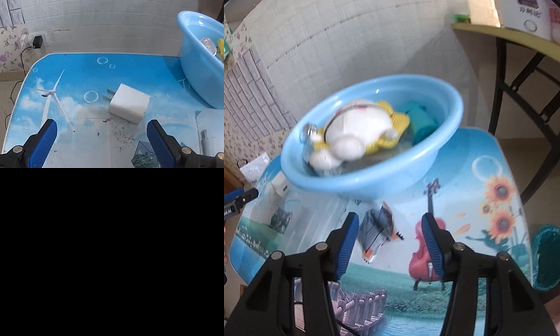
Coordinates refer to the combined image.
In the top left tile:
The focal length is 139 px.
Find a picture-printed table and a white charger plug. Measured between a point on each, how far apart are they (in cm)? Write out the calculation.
Picture-printed table: at (91, 161), depth ~ 14.4 cm
White charger plug: at (130, 103), depth ~ 16.7 cm
Difference in the image plane ~ 8.1 cm
Depth difference = 16.7 - 14.4 = 2.3 cm
Distance = sqrt(difference in the image plane**2 + depth difference**2) = sqrt(8.1**2 + 2.3**2) = 8.4 cm
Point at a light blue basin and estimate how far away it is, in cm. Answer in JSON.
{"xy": [211, 78], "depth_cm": 14.9}
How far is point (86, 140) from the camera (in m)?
0.160
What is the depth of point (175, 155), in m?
0.066
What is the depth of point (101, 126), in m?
0.174
